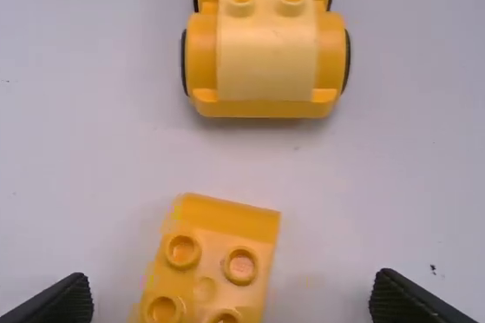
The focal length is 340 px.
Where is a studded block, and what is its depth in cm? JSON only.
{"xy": [206, 295], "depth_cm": 8.5}
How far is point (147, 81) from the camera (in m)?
0.15
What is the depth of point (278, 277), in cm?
10.9
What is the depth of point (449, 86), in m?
0.14
